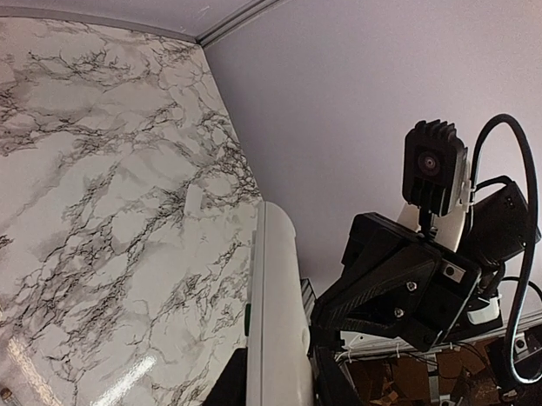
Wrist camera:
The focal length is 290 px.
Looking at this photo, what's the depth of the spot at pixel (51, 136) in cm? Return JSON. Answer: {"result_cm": 30.7}
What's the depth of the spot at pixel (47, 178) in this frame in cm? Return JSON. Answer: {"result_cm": 29.2}
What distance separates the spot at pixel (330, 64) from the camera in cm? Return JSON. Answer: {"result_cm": 62.5}
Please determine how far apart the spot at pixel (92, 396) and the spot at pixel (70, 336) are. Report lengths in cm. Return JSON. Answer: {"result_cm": 7.8}
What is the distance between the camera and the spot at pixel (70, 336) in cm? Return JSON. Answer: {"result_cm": 26.1}
